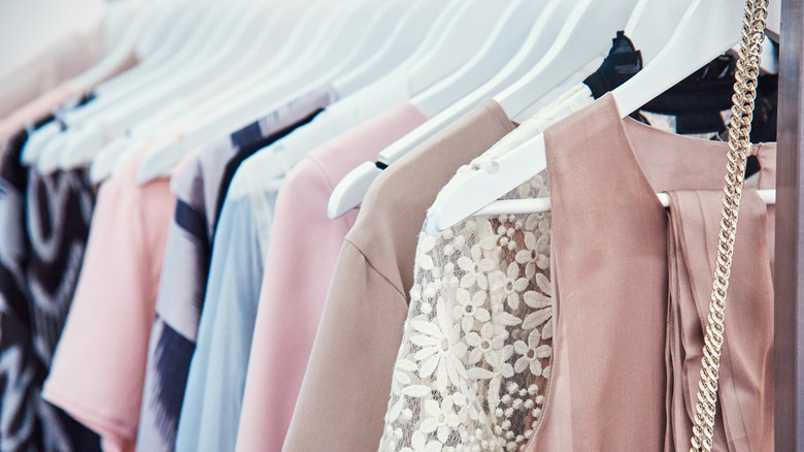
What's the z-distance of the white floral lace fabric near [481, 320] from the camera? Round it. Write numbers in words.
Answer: Eighty-eight centimetres.
